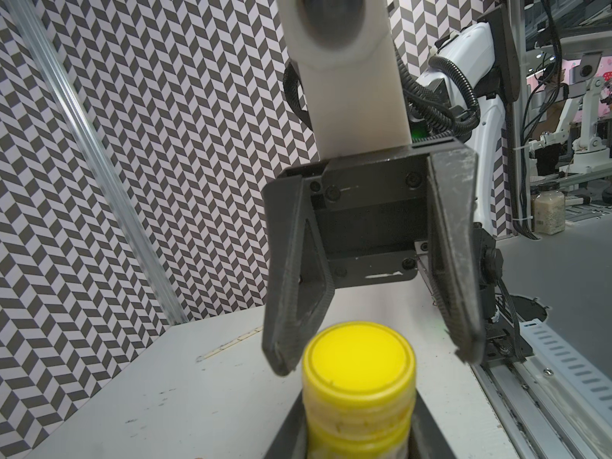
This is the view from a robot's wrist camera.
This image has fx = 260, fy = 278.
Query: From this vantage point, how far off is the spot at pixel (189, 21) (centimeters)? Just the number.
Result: 63.2
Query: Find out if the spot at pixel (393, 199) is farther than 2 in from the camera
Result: yep
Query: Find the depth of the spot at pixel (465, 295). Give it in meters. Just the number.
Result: 0.067
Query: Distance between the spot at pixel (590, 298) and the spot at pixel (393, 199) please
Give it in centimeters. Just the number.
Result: 45.1
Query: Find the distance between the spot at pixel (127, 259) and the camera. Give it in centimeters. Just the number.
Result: 73.2
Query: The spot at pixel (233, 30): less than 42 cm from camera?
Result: nope
